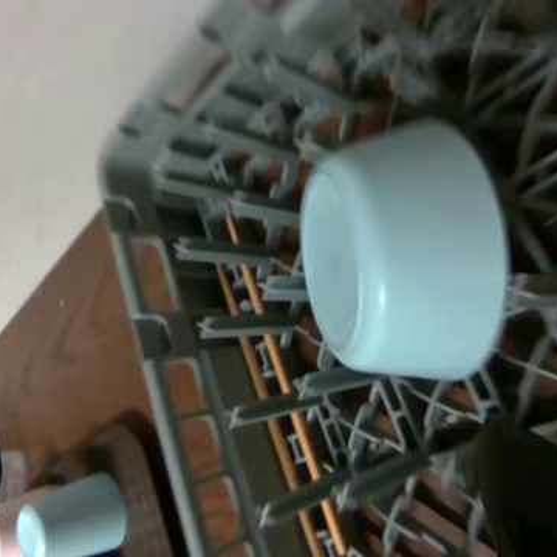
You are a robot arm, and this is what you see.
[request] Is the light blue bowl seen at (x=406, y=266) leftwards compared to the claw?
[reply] no
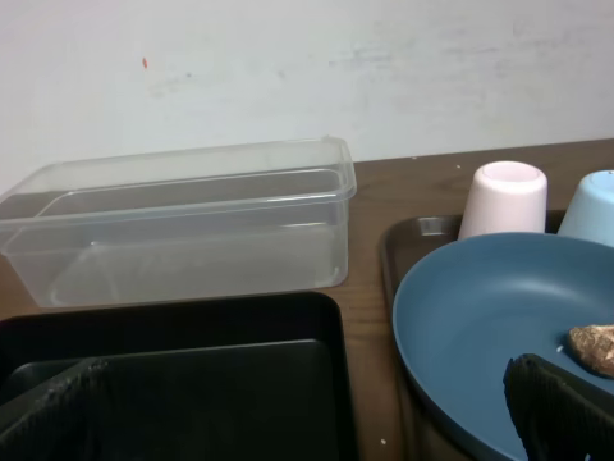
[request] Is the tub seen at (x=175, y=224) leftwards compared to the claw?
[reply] yes
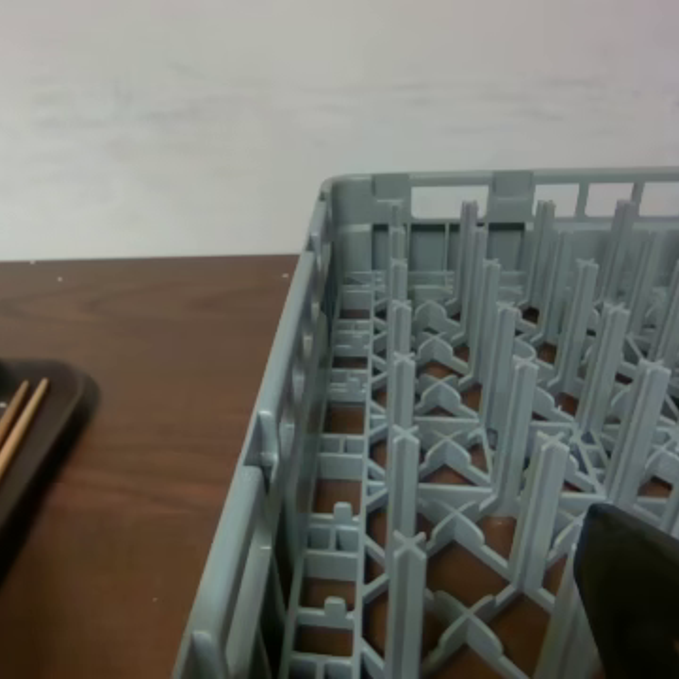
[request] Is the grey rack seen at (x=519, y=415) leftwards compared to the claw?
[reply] no
